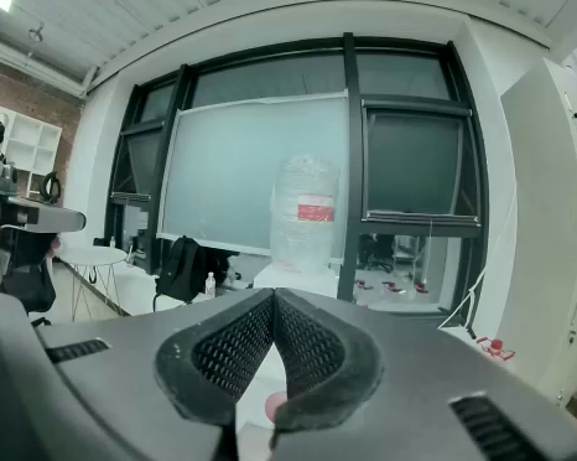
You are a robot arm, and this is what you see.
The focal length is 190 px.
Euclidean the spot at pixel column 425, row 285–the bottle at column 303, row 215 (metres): 1.4
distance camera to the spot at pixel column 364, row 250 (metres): 1.3
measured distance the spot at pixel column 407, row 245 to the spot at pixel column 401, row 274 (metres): 0.2
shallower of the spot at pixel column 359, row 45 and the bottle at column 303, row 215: bottle at column 303, row 215
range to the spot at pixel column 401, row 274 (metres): 1.4
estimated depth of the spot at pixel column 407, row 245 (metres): 1.3
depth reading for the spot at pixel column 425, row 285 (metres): 1.4
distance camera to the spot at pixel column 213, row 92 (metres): 1.4
